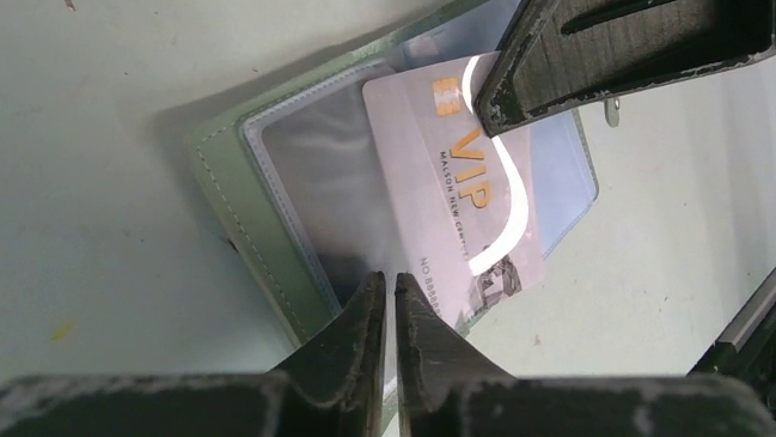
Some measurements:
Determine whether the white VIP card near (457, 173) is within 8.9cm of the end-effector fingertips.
Yes.
